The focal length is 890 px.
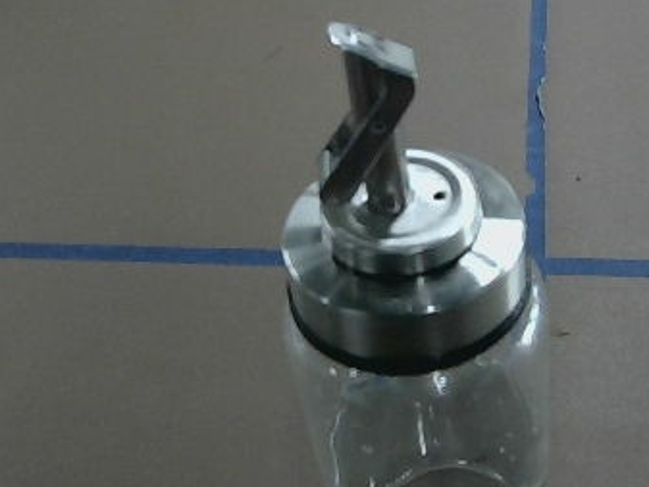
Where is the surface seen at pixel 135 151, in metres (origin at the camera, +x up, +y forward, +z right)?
(0.050, 0.485, -0.099)

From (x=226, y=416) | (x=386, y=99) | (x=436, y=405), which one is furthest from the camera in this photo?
(x=226, y=416)

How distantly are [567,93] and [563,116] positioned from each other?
2.1cm

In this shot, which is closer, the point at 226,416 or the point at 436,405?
the point at 436,405

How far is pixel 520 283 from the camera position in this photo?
0.180 metres

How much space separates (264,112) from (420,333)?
0.339m

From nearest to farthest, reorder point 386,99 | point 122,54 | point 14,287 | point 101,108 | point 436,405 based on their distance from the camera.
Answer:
point 386,99 → point 436,405 → point 14,287 → point 101,108 → point 122,54

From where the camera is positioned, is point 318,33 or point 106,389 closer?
point 106,389

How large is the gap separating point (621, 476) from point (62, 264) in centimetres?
26.4

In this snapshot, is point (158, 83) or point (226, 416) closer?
point (226, 416)

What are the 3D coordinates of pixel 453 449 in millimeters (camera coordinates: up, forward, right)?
(-44, 193, 28)

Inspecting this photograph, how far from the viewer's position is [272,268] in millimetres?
412

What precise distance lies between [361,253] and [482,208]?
27 millimetres

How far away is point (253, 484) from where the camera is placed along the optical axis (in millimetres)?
337

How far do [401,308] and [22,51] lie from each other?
469mm

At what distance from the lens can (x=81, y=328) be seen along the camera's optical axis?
0.403m

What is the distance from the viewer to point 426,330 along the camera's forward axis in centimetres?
17.1

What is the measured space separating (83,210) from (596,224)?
9.82 inches

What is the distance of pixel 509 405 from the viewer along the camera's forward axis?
0.190 metres

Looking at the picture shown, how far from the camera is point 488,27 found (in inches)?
20.68

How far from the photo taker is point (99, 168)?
47.9 cm

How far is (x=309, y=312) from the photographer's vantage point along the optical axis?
7.09 inches

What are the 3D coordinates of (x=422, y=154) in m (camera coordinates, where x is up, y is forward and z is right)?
(0.019, 0.187, 0.021)
